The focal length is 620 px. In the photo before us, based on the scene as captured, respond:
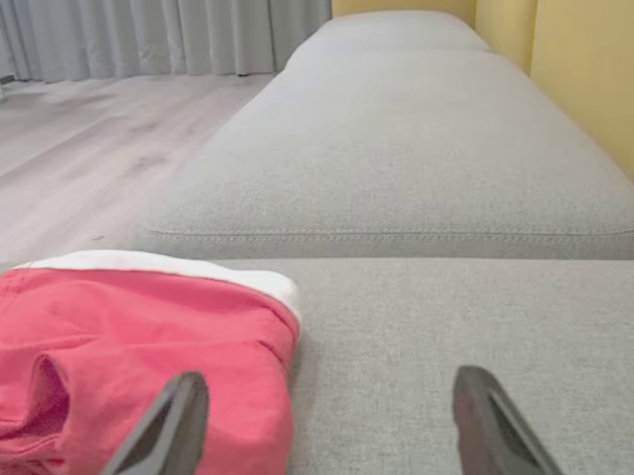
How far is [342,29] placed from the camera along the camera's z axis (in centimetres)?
212.5

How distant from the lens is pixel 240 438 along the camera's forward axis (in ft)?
0.67

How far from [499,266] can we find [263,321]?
0.684 ft

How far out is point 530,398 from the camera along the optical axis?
27.1cm

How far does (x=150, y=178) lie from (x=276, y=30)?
6.703 ft

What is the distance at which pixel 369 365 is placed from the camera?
0.973 feet

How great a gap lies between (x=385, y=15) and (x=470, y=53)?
102.0 centimetres

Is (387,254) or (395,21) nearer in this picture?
(387,254)

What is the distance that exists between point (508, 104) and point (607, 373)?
718mm

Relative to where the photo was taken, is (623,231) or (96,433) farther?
(623,231)

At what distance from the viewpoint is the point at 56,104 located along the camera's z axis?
320.4 centimetres

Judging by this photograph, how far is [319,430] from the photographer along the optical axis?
9.96 inches

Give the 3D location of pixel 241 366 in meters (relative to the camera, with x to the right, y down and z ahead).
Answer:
(-0.030, 0.051, 0.241)

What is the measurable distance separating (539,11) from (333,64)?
501mm

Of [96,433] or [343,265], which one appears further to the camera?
[343,265]

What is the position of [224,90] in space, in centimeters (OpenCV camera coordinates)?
(-47.0, -73.3, 330.6)

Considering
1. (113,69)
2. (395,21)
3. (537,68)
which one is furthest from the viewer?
(113,69)

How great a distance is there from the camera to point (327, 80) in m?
1.17

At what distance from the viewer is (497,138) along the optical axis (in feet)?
2.53

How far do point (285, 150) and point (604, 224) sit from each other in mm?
360

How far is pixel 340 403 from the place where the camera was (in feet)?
0.89

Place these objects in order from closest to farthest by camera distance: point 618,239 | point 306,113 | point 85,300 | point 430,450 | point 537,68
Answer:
1. point 430,450
2. point 85,300
3. point 618,239
4. point 306,113
5. point 537,68

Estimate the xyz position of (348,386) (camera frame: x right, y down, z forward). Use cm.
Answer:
(1.5, 7.0, 28.1)
